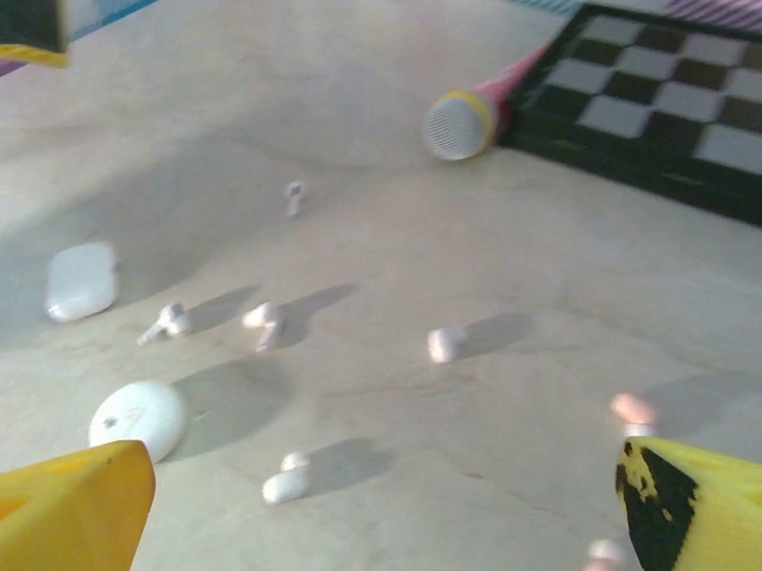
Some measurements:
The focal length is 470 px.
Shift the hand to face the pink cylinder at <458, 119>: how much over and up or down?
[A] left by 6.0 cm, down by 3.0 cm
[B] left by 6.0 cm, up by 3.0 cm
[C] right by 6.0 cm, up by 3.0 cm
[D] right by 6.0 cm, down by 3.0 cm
C
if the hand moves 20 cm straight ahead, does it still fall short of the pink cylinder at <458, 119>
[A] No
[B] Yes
B
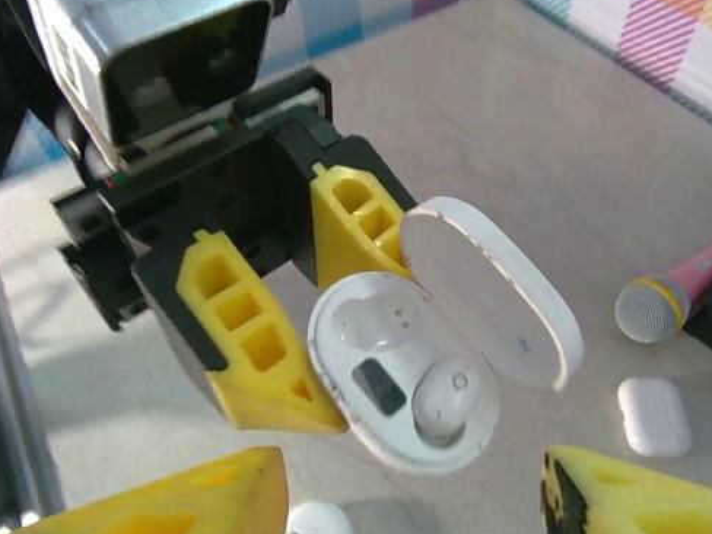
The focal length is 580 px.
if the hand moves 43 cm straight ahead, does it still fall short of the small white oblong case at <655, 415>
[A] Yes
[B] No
B
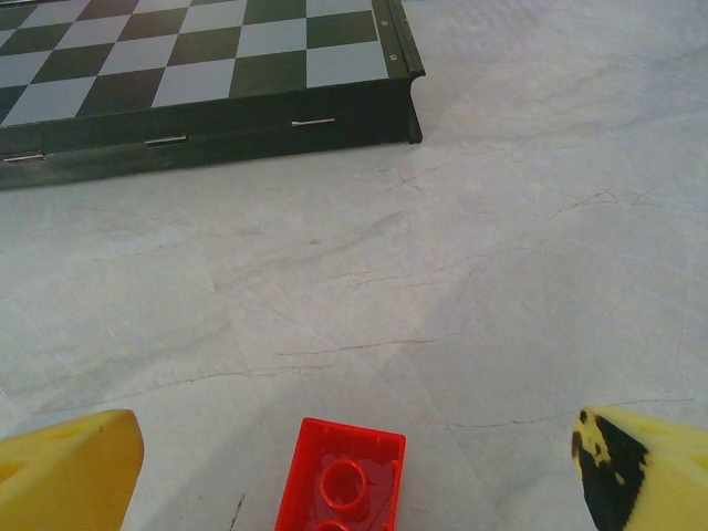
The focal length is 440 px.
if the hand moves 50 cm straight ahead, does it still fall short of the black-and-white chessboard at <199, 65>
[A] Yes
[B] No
B
